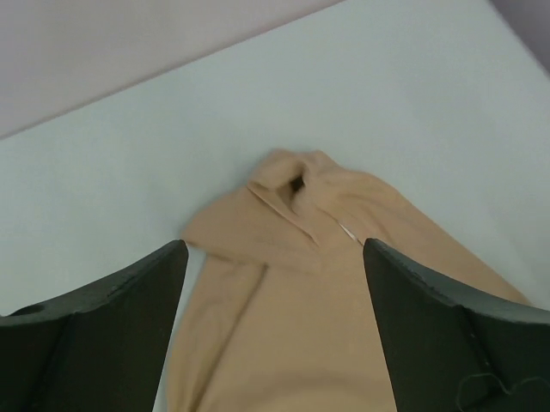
Operator: Compute the depth of the spot at pixel (296,182) in camera coordinates. In millimetres, please.
Robot: 436 mm
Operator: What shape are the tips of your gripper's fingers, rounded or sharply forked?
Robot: Rounded
Operator: How far does the spot at pixel (355,252) lie from the point of view of this shot (millimetres)?
Robot: 429 mm
Operator: Based on this photo, what's the distance between the spot at pixel (296,182) and the spot at pixel (218,370) (millimetres)?
Robot: 244 mm
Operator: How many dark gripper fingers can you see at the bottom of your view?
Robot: There are two dark gripper fingers.
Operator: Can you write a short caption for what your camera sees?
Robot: Tan garment lying on a pale surface
Operator: In this picture, how far from the camera is the spot at pixel (148,152) (millimetres)?
Robot: 447 mm
